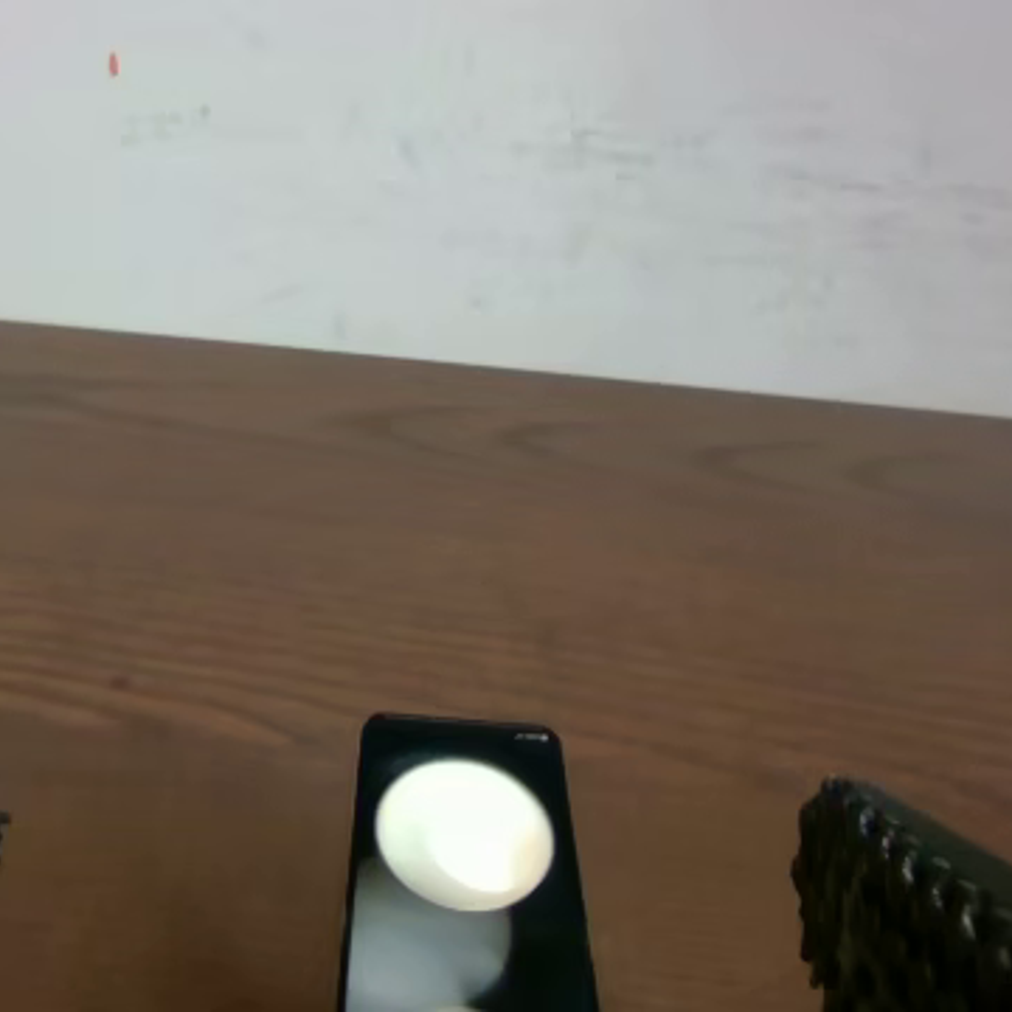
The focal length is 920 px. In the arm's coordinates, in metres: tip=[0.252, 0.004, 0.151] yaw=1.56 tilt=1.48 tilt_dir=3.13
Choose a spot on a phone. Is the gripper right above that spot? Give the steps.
Phone: pixel (462, 931)
Where the gripper would land: below the image
Offset right in the image ≈ 0.032 m
Offset up in the image ≈ 0.093 m
Image right, in the arm's axes = (cos(yaw), sin(yaw)) = (cos(1.56), sin(1.56)) = (0.011, 1.000)
Image up, in the arm's axes = (-sin(yaw), cos(yaw)) = (-1.000, 0.011)
Move = offset right * image right + offset up * image up = 0.032 * (0.011, 1.000) + 0.093 * (-1.000, 0.011) = (-0.093, 0.033) m
Target = tip + move = (0.252, 0.004) + (-0.093, 0.033) = (0.159, 0.037) m
Distance to move = sqrt((-0.093)^2 + 0.033^2) = 0.099 m
Lined up (within 0.02 m)? 0.099 >= 0.02, so no
